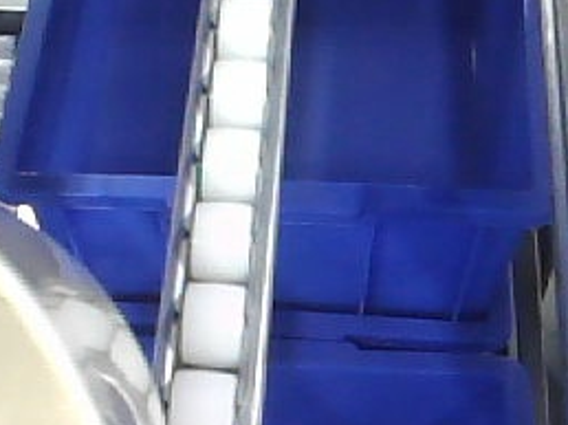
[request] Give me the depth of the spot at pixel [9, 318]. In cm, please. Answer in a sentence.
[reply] The depth of the spot at pixel [9, 318] is 16.8 cm.
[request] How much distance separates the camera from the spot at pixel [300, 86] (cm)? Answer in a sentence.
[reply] The spot at pixel [300, 86] is at a depth of 87.6 cm.
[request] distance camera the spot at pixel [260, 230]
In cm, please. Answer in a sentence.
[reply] Along the camera's viewing axis, the spot at pixel [260, 230] is 40.9 cm out.
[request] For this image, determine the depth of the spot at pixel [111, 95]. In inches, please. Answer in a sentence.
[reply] In this image, the depth of the spot at pixel [111, 95] is roughly 34.3 in.
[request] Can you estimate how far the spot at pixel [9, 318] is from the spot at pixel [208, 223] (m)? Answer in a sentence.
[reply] As the crow flies, the spot at pixel [208, 223] to the spot at pixel [9, 318] is 0.243 m.
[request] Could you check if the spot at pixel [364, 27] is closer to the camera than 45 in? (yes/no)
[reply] Yes.
